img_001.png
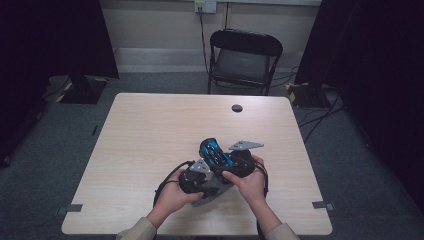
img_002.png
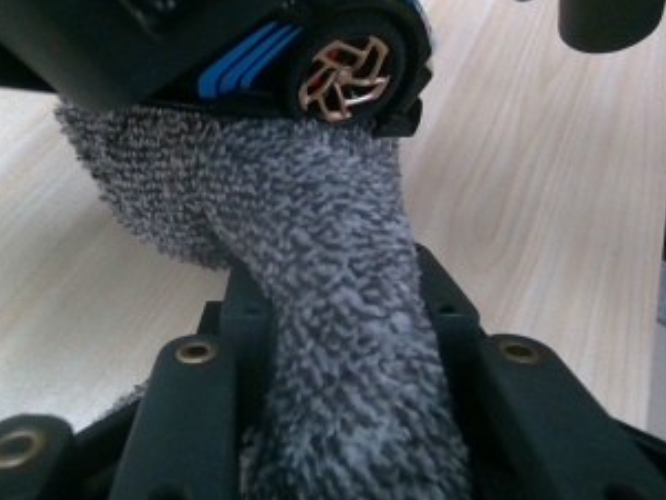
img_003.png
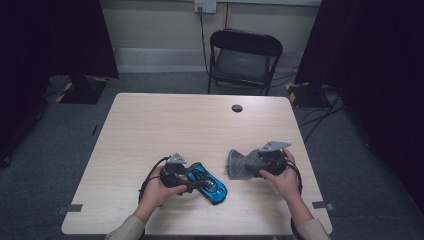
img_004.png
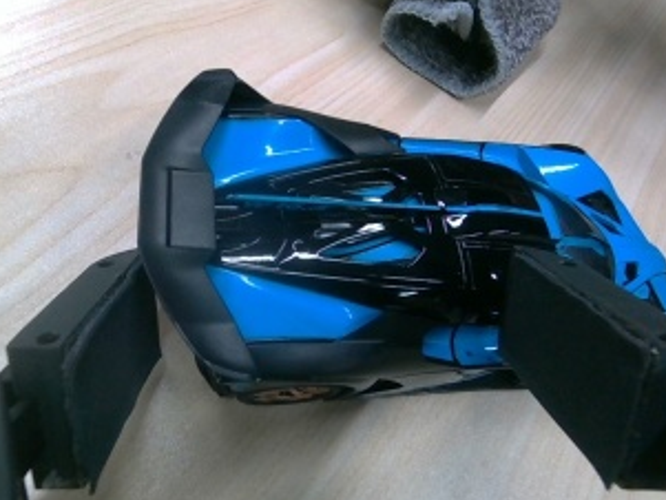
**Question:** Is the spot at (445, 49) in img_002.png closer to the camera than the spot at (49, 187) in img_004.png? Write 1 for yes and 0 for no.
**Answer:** 0

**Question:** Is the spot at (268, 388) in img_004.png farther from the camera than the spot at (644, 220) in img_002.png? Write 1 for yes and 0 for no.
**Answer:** 0

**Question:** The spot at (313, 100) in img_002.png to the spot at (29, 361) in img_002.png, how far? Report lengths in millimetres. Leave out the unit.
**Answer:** 105

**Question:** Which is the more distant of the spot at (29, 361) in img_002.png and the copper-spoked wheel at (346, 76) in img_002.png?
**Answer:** spot at (29, 361) in img_002.png

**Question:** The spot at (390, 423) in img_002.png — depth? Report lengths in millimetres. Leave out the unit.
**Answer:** 65

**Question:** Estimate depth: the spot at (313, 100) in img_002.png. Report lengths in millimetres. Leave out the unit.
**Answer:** 92

